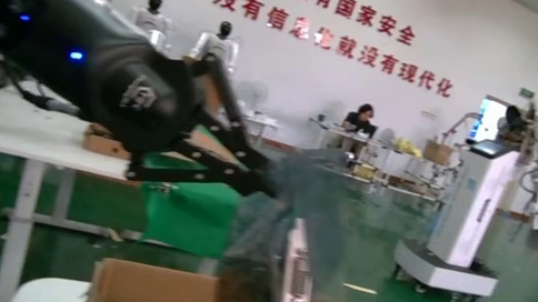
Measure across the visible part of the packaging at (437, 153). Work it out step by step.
True size ≈ 39.3 cm
Endpoints: (423, 149), (450, 157)
Size in pixels = sqrt((450 - 423)^2 + (157 - 149)^2) = 28 px
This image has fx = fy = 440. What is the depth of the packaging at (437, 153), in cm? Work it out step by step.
Distance = focal length * true size / size in pixels = 440 * 39.3 / 28 = 617.6 cm
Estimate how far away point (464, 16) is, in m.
6.93
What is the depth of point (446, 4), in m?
6.84
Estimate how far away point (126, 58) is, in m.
0.31
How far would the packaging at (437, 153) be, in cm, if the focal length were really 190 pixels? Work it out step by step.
Distance = focal length * true size / size in pixels = 190 * 39.3 / 28 = 266.7 cm
